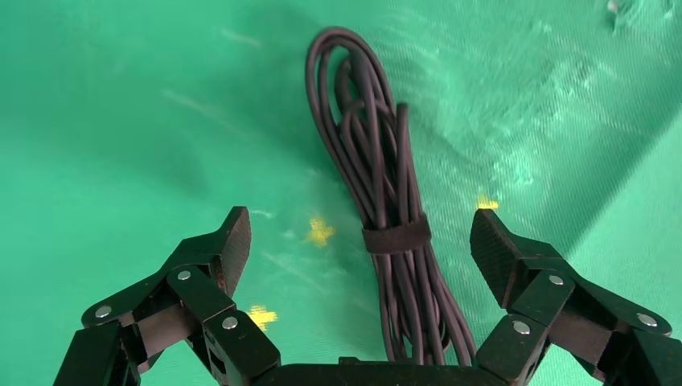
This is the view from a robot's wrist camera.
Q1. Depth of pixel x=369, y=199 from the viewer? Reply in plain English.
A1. Close to 6.5 in.

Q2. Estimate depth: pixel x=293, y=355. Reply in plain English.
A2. The camera is 7.3 in from pixel x=293, y=355.

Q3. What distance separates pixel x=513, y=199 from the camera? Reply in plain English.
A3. I'd say 7.0 in.

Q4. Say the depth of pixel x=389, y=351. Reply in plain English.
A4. The depth is 6.9 in.

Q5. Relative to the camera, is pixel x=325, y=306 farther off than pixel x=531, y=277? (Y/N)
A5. Y

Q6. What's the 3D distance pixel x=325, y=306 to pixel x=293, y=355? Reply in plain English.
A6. Best guess: 1.2 in.

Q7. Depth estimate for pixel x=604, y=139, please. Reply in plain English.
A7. Depth: 6.9 in.

